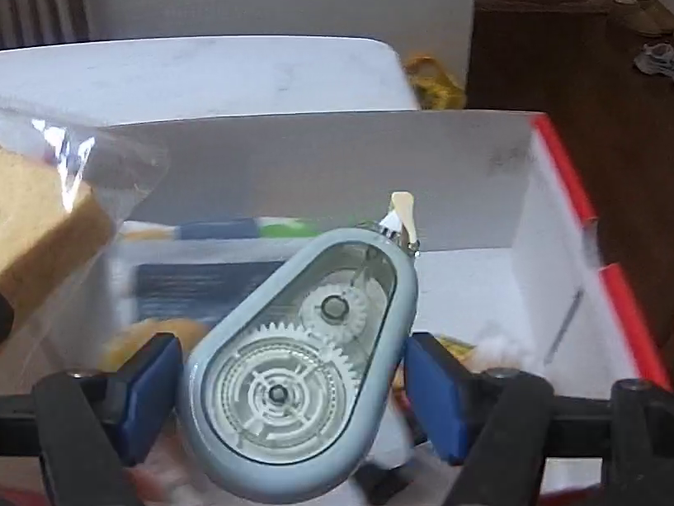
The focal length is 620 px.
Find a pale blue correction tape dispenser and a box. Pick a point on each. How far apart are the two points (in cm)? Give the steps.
Pale blue correction tape dispenser: at (301, 365), depth ≈ 13.7 cm
Box: at (565, 167), depth ≈ 28.4 cm
Difference across the image ≈ 14.3 cm
Depth difference = 28.4 - 13.7 = 14.7 cm
Total distance = sqrt(difference across the image^2 + depth difference^2) = sqrt(14.3^2 + 14.7^2) = 20.5 cm
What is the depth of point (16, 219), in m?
0.167
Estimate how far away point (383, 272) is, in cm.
15.2
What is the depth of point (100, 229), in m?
0.179
